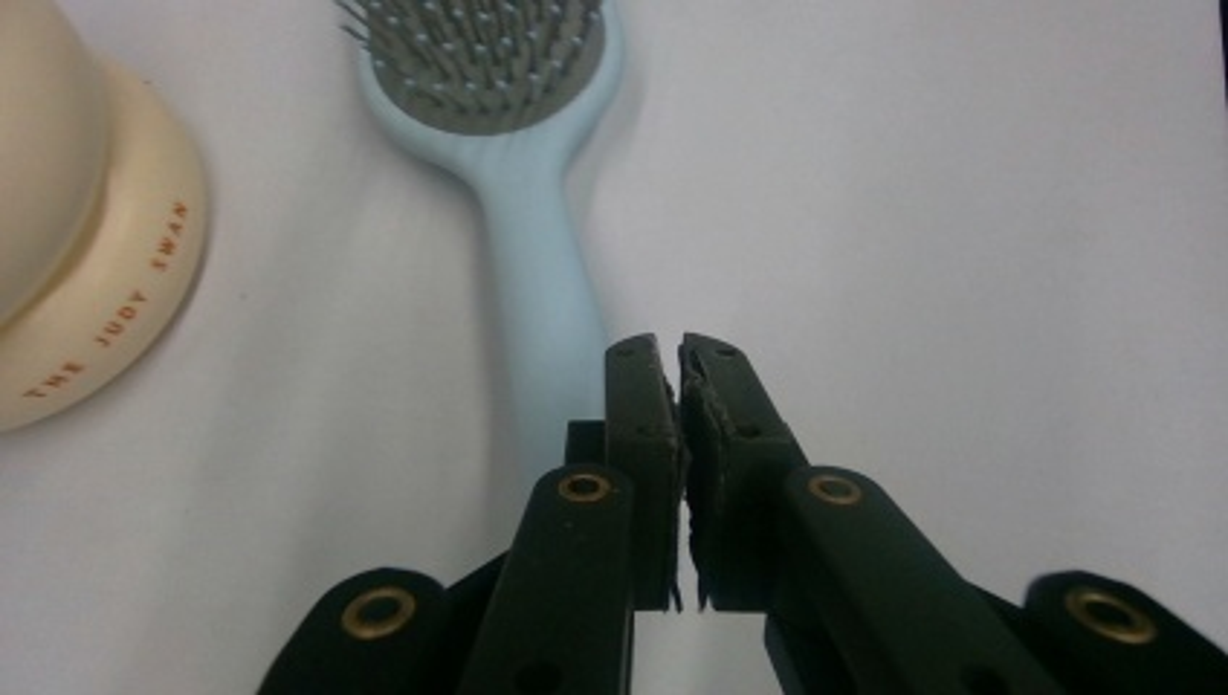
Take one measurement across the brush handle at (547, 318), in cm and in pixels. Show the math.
Actual size ≈ 2.2 cm
Endpoints: (503, 326), (597, 311)
Apparent size = sqrt((597 - 503)^2 + (326 - 311)^2) = 95 px
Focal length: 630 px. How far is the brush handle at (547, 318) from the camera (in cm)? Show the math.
Distance from the camera = focal length * actual size / apparent size = 630 * 2.2 / 95 = 14.6 cm
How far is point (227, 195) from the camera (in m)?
0.173
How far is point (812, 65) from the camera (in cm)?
18.3
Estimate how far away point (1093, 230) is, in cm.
16.9
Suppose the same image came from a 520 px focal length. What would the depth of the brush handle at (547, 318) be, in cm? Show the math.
Distance from the camera = focal length * actual size / apparent size = 520 * 2.2 / 95 = 12.0 cm
